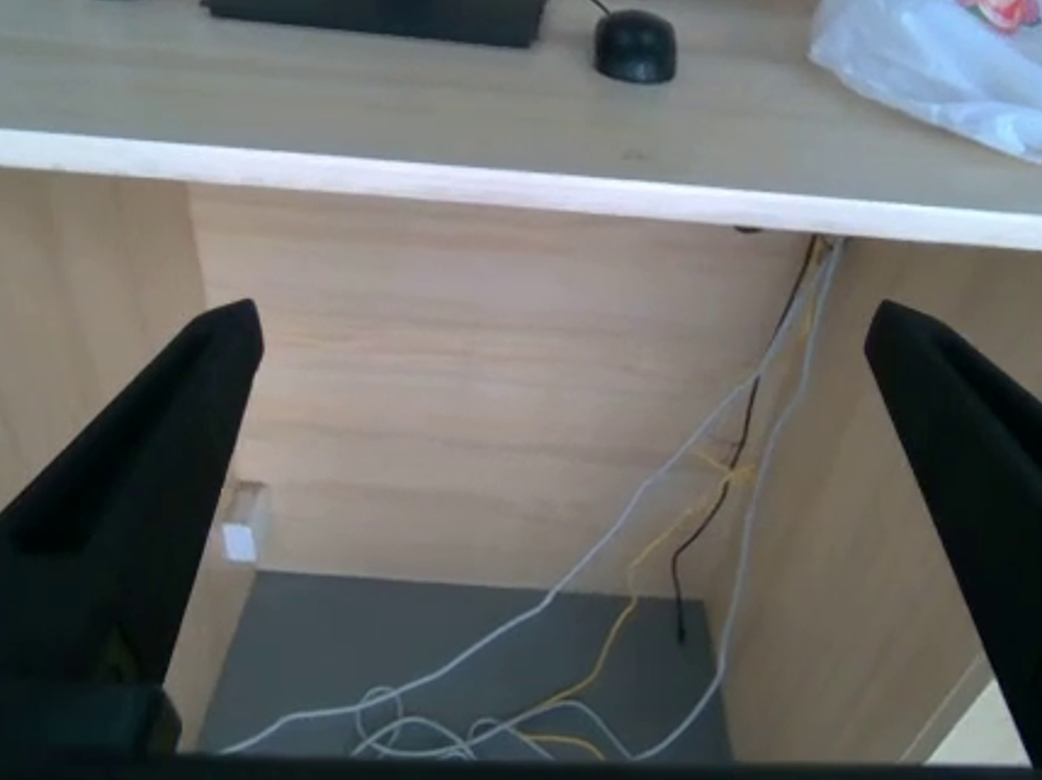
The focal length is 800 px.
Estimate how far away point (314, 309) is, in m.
0.91
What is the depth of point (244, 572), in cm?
111.1
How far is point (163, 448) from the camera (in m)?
0.09
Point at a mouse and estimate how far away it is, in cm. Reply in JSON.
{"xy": [635, 37], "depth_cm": 45.6}
